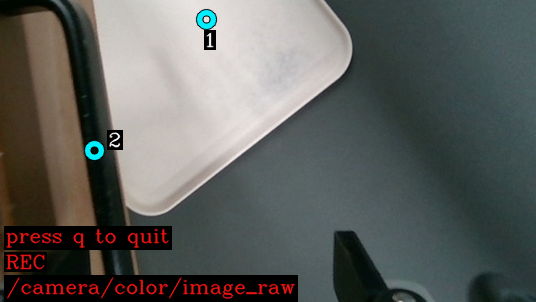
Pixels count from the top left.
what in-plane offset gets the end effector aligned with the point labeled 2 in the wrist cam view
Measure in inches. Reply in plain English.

Centering the claw on the point labeled 2 means moving it 1.5 inches left and 1.4 inches up.

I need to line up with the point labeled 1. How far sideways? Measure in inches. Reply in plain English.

Relative to the jaws, the side-to-side position of the point labeled 1 is 0.7 inches left.

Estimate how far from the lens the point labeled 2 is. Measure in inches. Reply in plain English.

In camera coordinates, the point labeled 2 has a depth of 5.6 inches.

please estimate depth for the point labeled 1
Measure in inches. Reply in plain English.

Measured from the camera, the point labeled 1 is 15.5 inches away.

